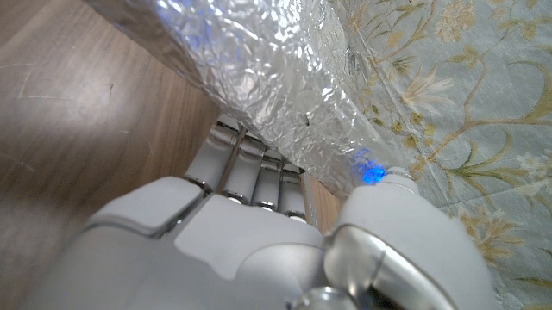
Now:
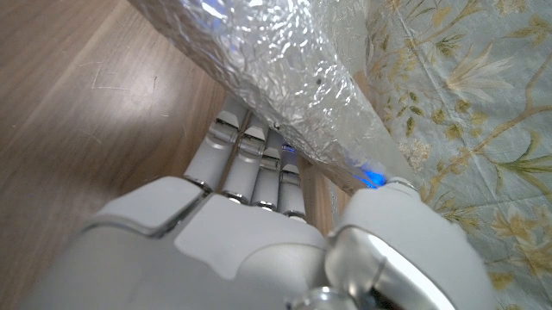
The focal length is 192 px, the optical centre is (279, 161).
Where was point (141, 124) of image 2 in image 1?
[94, 143]
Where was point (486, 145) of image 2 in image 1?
[437, 153]
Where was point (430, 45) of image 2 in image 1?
[388, 63]
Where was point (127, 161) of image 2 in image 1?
[73, 191]
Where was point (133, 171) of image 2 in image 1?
[82, 204]
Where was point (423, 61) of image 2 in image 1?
[382, 78]
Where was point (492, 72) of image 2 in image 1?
[438, 90]
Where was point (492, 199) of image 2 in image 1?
[445, 201]
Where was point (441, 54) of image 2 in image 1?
[396, 72]
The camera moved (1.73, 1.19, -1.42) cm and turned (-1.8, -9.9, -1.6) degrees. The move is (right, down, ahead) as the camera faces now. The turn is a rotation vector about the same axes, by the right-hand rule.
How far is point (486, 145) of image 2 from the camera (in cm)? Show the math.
Same point in image 1: (437, 153)
Lens distortion: small
Corrected for the turn = (437, 153) rotated by (1.8, 9.9, 1.6) degrees = (503, 151)
Parallax in x = 503 - 486 = 17 px
Pixels from centre = 503 - 279 = 224 px
Depth = (focal length · move right - pixels from centre · move ahead) / parallax = (192 · 1.73 - 224 · (-1.42)) / 17 = (332.16 - (-318.08)) / 17 = 650.24 / 17 = 38.2 cm
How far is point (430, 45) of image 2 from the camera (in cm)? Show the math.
Same point in image 1: (388, 63)
Lens distortion: small, but non-square pixels can throw off triangulation
Depth ≈ 49.1 cm
